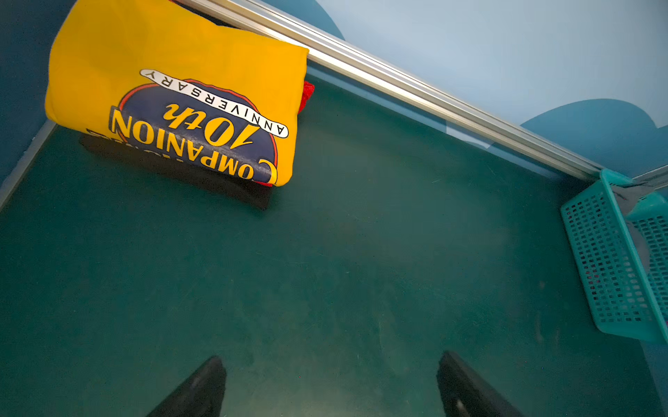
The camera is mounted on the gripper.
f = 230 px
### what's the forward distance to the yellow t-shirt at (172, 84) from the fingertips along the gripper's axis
224mm

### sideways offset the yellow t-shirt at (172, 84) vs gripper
164mm to the left

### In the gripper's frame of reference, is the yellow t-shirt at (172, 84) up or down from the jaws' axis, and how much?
99mm up

